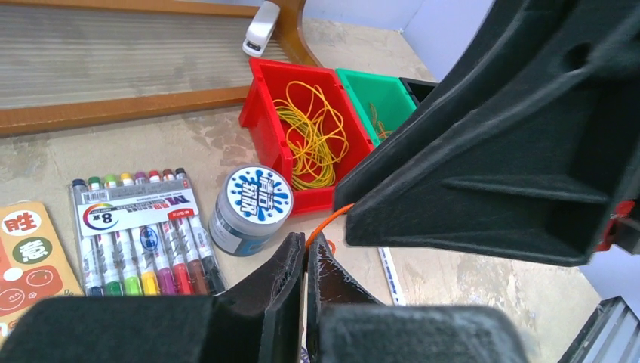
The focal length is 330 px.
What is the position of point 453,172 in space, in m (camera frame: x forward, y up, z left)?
(0.093, 0.004, -0.037)

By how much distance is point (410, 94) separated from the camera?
0.485 m

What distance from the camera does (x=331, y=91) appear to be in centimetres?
42.2

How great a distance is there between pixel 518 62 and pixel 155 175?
1.029 feet

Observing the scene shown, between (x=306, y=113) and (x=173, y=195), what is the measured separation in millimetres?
218

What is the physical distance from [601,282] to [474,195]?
27.66 inches

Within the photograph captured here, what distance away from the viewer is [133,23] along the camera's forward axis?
0.421 metres

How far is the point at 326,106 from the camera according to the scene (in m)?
0.419

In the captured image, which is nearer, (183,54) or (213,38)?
(183,54)

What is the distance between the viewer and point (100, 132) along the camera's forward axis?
323 millimetres

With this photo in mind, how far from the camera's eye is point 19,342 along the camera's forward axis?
0.030 metres

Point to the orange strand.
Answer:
(330, 218)

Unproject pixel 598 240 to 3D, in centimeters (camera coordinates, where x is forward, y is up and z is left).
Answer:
(9.9, -1.7, -8.4)

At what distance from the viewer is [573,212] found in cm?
10.0

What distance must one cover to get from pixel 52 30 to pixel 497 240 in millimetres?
483

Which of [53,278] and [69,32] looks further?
[69,32]

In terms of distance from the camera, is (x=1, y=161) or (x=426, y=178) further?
(x=1, y=161)

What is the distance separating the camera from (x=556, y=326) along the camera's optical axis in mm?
479
